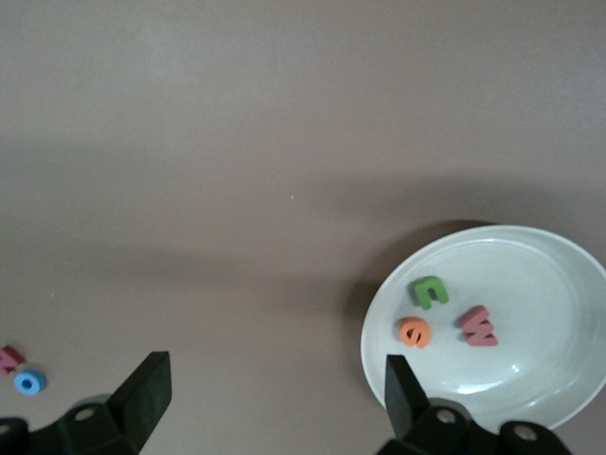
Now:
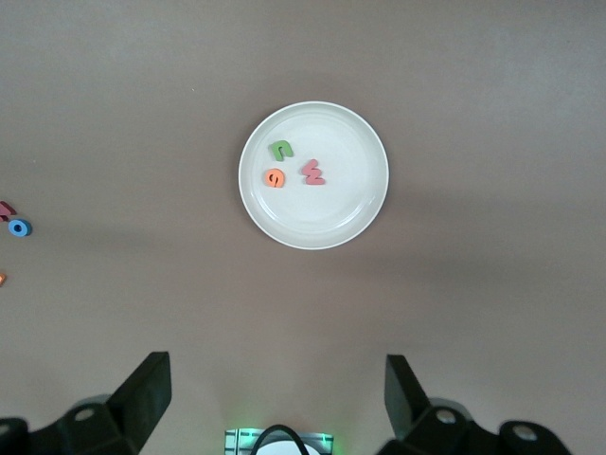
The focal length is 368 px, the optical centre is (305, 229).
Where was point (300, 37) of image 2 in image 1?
[478, 117]
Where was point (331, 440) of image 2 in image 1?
out of view
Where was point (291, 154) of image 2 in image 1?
[444, 297]
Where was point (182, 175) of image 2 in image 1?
[266, 321]
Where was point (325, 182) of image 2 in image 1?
[497, 342]
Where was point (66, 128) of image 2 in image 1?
[99, 250]
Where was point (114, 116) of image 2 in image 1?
[169, 234]
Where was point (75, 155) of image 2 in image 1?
[110, 288]
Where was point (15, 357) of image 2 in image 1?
out of view
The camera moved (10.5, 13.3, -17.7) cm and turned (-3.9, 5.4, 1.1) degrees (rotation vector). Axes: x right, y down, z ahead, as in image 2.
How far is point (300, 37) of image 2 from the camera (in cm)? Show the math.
Match in image 1: (478, 117)
Lens distortion: small
With the camera's turn undone = (478, 117) rotated by (3.9, -5.4, -1.1) degrees = (438, 91)
Disparity in x = 438 - 300 = 138 px
Pixels from centre = 438 - 305 = 133 px
Depth = (focal length * move right - pixels from centre * move ahead) / disparity = (368 * 10.5 - 133 * (-17.7)) / 138 = (3864 - (-2354.1)) / 138 = 6218.1 / 138 = 45.1 cm
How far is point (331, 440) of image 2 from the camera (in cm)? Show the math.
Match in image 1: out of view, so can't triangulate
Depth: about 66.4 cm
